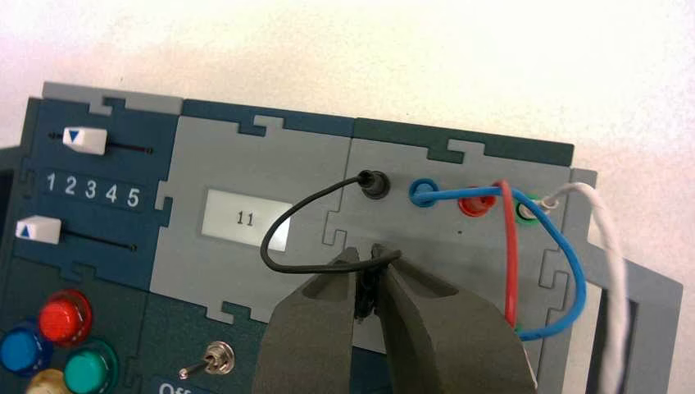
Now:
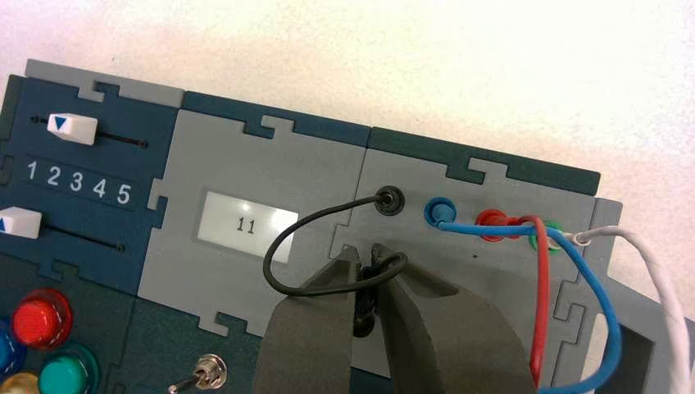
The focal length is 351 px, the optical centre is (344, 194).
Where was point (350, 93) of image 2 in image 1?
[342, 94]
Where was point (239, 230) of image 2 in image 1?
[239, 223]
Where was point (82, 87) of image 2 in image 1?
[92, 103]
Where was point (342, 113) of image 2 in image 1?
[335, 113]
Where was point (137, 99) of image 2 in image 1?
[141, 110]
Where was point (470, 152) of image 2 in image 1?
[449, 134]
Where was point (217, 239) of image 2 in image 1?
[220, 233]
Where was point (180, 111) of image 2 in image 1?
[180, 117]
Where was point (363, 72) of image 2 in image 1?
[353, 73]
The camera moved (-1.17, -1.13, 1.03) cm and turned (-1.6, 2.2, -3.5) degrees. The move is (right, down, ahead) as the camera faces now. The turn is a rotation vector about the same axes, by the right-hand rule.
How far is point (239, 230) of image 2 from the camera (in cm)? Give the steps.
Same point in image 1: (239, 223)
Lens distortion: small
With the camera's turn undone = (239, 223) rotated by (1.6, -2.2, 3.5) degrees = (223, 207)
Disparity in y = 207 - 230 = -23 px
Pixels from centre = 207 - 194 = 13 px
Depth = (focal length * move down - pixels from centre * move ahead) / disparity = (351 * (-1.13) - 13 * 1.03) / (-23) = (-396.63 - 13.39) / (-23) = -410.02 / (-23) = 17.8 cm
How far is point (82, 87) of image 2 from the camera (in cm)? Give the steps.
Same point in image 1: (92, 103)
Lens distortion: small
With the camera's turn undone = (92, 103) rotated by (1.6, -2.2, 3.5) degrees = (75, 73)
Disparity in y = 73 - 87 = -14 px
Pixels from centre = 73 - 194 = -121 px
Depth = (focal length * move down - pixels from centre * move ahead) / disparity = (351 * (-1.13) - (-121) * 1.03) / (-14) = (-396.63 - (-124.63)) / (-14) = -272 / (-14) = 19.4 cm
